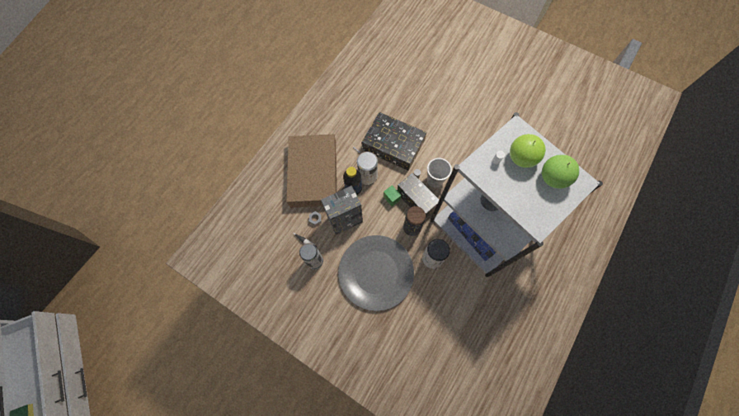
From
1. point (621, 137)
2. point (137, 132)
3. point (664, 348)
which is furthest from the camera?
point (137, 132)

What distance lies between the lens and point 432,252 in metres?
1.072

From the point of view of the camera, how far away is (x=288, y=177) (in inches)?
48.41

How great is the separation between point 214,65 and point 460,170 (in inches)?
91.02

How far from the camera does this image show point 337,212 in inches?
42.06

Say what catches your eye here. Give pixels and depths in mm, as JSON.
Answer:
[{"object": "block", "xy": [392, 196], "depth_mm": 1214}, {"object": "box", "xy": [343, 210], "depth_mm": 1071}, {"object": "can", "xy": [368, 167], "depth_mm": 1166}]

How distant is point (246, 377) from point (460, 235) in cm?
139.1

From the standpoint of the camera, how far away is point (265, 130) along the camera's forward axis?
239.3 centimetres

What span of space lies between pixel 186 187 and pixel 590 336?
7.096ft

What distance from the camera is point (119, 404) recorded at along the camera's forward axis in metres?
1.868

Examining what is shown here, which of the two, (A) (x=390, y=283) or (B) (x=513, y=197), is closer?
(B) (x=513, y=197)

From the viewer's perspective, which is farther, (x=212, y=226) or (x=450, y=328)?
(x=212, y=226)

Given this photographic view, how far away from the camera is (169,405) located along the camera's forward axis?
186.4cm

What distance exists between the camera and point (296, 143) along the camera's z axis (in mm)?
1272

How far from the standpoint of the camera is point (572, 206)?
2.694 feet

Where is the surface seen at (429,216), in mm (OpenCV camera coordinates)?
(197, 29, 1238)

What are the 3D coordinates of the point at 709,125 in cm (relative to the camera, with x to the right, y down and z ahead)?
(97.1, -23.7, 107.0)

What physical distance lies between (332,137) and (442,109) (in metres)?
0.424
